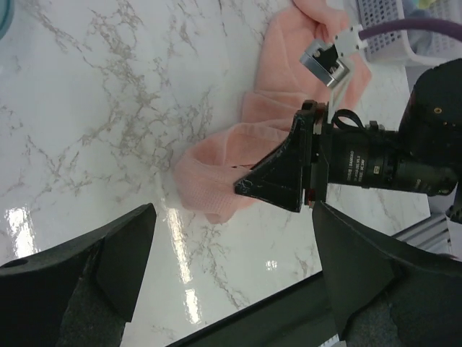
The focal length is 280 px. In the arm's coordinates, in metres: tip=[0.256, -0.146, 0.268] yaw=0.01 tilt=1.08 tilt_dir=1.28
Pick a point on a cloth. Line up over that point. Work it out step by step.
Cloth: pixel (207, 170)
Going straight down, the gripper lands at: (139, 210)
Offset right in the image ≈ 0.063 m
Offset up in the image ≈ 0.048 m
Image right, in the arm's axes = (cos(yaw), sin(yaw)) = (cos(0.01), sin(0.01)) = (1.000, 0.010)
Image up, in the arm's axes = (-sin(yaw), cos(yaw)) = (-0.010, 1.000)
Move = offset right × image right + offset up × image up = 0.063 × (1.000, 0.010) + 0.048 × (-0.010, 1.000) = (0.063, 0.049) m
Target = tip + move = (0.256, -0.146) + (0.063, 0.049) = (0.319, -0.097) m
Length of the move = √(0.063² + 0.049²) = 0.080 m
Lined up already (within 0.02 m)? 0.080 ≥ 0.02, so no
